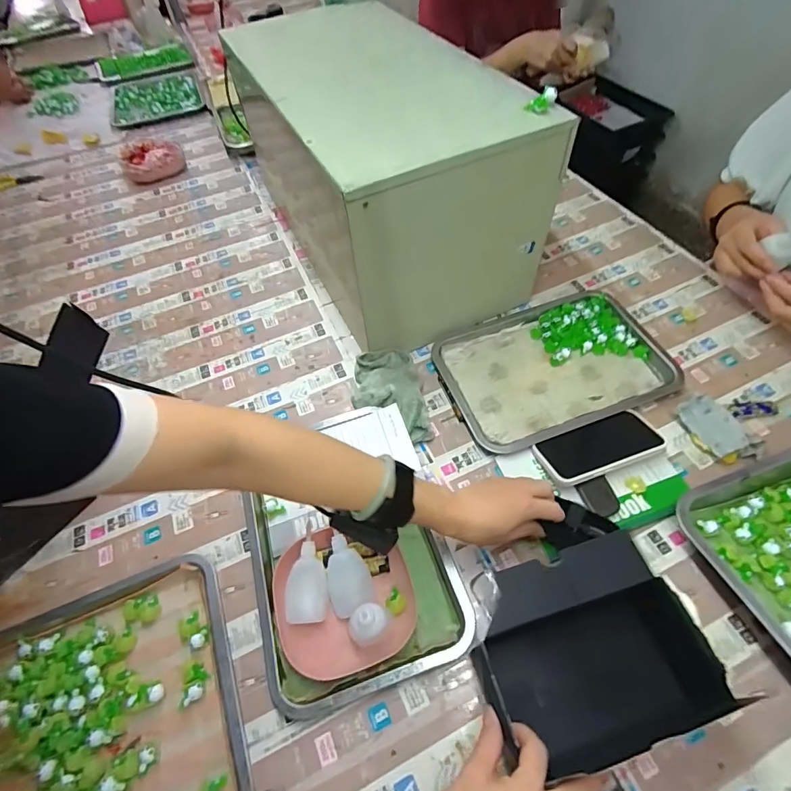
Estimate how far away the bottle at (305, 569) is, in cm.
46.5
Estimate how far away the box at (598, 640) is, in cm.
39.3
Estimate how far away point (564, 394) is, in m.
0.610
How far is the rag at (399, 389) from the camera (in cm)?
60.1
